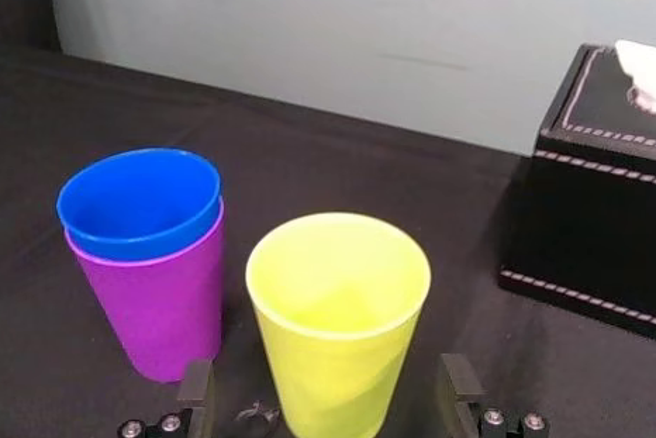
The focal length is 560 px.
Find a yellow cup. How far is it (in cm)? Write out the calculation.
Pixel: (337, 280)
Edge pixels: (287, 424), (358, 216)
Size in the image = sqrt((358 - 287)^2 + (424 - 216)^2) = 220 px
Physical size ≈ 9.0 cm
Distance from the camera = focal length * physical size / size in the image = 560 * 9.0 / 220 = 22.9 cm
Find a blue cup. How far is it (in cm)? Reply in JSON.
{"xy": [137, 206], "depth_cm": 25.6}
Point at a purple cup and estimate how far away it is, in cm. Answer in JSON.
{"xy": [162, 302], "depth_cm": 21.6}
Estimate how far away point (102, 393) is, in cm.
25.1
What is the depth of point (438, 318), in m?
0.283
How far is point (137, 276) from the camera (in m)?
0.204
